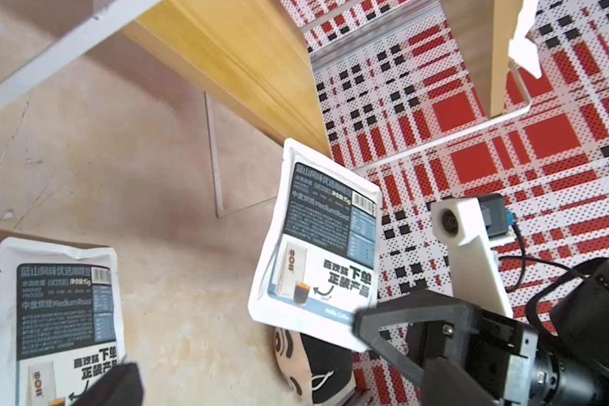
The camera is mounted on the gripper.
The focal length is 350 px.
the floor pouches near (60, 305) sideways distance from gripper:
left: 0.150 m
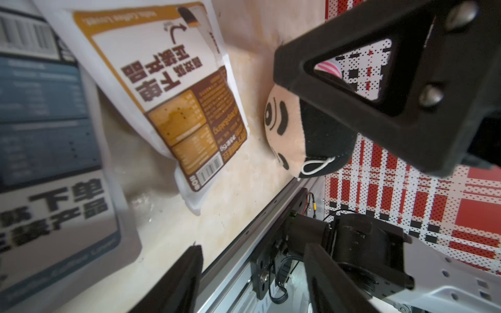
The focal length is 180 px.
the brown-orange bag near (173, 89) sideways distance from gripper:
left: 0.043 m
